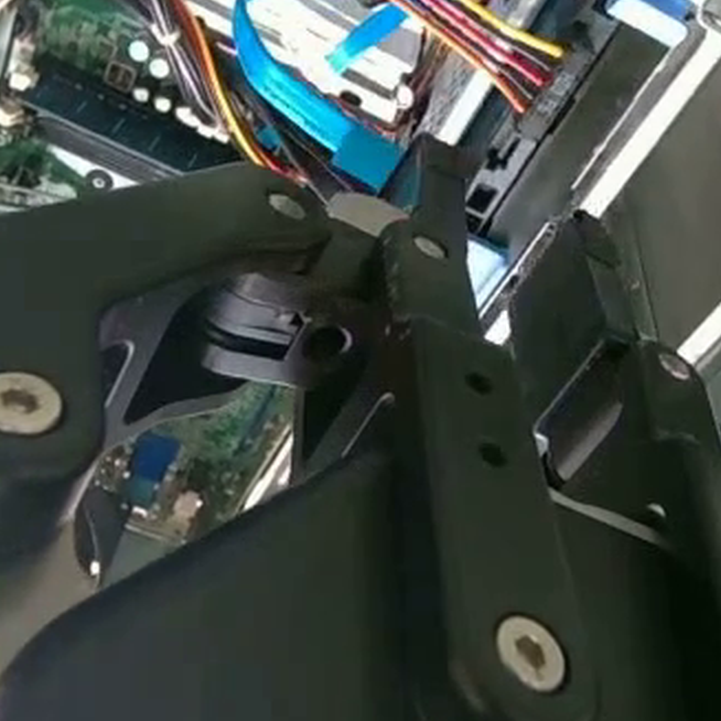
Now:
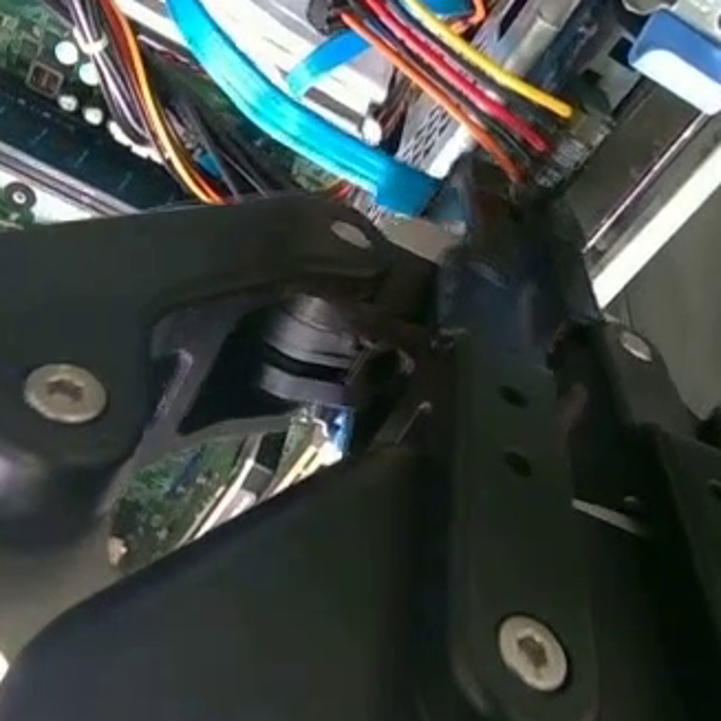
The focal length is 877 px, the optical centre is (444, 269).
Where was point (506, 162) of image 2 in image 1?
[514, 98]
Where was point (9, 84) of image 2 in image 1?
[89, 82]
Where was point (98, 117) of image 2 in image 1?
[166, 106]
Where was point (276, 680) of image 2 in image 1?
on the gripper
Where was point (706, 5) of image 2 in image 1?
out of view
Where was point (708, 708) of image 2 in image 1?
on the gripper
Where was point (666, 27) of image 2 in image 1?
out of view
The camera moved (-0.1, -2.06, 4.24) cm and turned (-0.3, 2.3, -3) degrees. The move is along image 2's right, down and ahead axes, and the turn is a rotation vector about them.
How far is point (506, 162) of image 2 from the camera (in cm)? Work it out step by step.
Match in image 1: (514, 98)
Lens distortion: small
Without the rotation = (514, 98) rotated by (0.3, -2.3, 3) degrees = (488, 97)
Disparity in y = 97 - 162 = -65 px
Pixels from centre = 97 - 269 = -172 px
Depth = (focal length * move down - pixels from centre * move ahead) / disparity = (877 * (-2.06) - (-172) * 4.24) / (-65) = (-1806.62 - (-729.28)) / (-65) = -1077.34 / (-65) = 16.6 cm
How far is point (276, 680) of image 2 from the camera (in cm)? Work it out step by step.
Match in image 1: it moves with the camera, so can't triangulate
Estimated depth ~ 6.3 cm
